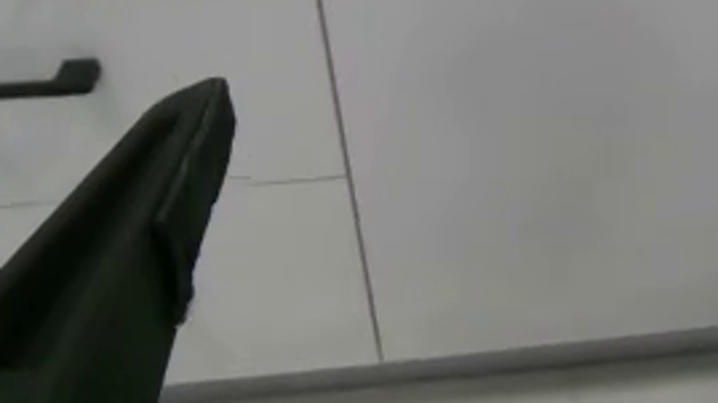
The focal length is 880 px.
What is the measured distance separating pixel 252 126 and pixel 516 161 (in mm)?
179

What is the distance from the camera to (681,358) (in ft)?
2.708

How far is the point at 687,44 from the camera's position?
53.0 cm

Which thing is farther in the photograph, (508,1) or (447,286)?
(447,286)

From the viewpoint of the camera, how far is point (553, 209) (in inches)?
24.91

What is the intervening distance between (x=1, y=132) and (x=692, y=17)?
1.447ft

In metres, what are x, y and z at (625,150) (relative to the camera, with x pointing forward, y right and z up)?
(0.593, 0.188, 0.036)

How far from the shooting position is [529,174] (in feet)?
1.994

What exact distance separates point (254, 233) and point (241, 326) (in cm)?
10.7

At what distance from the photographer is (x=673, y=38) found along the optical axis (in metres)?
0.527

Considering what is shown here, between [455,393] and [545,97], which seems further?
[455,393]

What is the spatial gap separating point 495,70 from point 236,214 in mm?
212

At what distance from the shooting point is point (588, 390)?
2.691 ft

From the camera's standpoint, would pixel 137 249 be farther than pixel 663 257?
No

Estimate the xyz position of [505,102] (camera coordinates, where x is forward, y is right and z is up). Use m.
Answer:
(0.565, 0.097, 0.065)

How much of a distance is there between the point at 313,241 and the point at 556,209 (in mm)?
180

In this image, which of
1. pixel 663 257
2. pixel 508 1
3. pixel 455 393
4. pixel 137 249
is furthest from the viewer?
pixel 455 393

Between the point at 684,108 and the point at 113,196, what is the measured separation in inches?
20.66

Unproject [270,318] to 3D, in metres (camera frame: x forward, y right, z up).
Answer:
(0.714, -0.066, -0.091)

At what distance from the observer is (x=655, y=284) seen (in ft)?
2.268

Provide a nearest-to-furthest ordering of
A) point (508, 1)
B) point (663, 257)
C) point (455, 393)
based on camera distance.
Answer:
1. point (508, 1)
2. point (663, 257)
3. point (455, 393)

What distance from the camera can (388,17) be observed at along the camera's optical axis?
523 mm

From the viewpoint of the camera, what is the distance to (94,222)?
0.104 m
